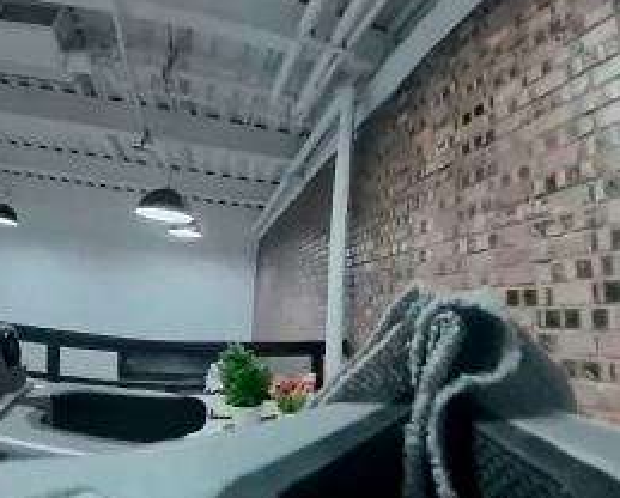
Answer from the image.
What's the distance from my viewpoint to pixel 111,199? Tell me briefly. The depth of pixel 111,199 is 498.5 cm.
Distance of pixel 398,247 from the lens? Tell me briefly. The z-distance from the camera to pixel 398,247 is 161.7 cm.
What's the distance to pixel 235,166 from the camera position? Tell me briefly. Relative to the camera, pixel 235,166 sits at a depth of 468.5 cm.
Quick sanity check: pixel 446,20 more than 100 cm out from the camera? Yes.
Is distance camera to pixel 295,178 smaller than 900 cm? Yes.
